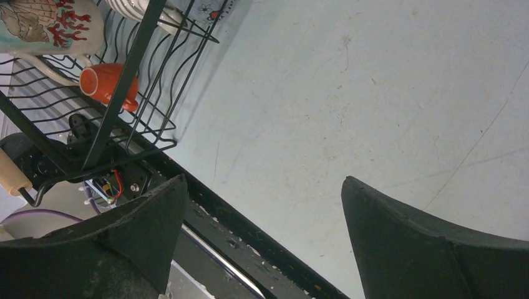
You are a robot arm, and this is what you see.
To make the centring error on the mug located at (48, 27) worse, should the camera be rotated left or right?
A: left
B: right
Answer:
B
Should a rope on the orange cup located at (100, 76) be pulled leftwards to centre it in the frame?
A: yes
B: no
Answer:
B
